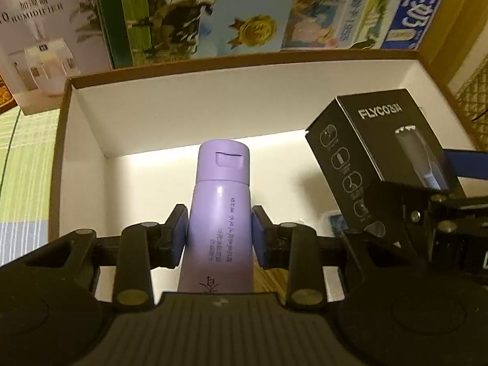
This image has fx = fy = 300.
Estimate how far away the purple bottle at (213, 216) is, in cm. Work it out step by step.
Actual size ≈ 2.9 cm
Opposite edges: (189, 216), (251, 216)
Size in pixels = 251 - 189 = 62 px
Depth = focal length · actual size / size in pixels = 300 · 2.9 / 62 = 14.0 cm
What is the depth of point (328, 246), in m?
0.092
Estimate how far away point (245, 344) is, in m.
0.046
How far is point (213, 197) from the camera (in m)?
0.137
